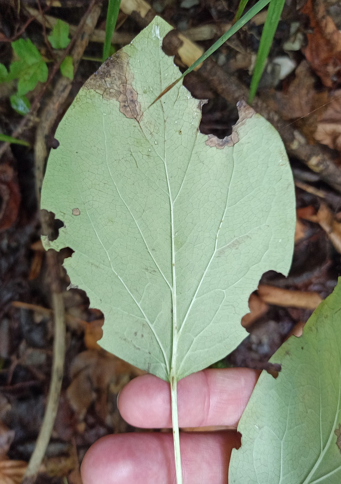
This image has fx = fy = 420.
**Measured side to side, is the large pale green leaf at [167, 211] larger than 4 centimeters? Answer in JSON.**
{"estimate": true}

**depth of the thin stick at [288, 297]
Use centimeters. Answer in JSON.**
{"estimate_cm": 16.7}

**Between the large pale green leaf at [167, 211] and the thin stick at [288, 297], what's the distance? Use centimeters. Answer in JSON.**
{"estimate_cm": 7.3}

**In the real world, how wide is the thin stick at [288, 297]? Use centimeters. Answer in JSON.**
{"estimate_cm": 0.7}

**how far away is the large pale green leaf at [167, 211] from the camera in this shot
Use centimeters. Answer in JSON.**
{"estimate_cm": 12.2}

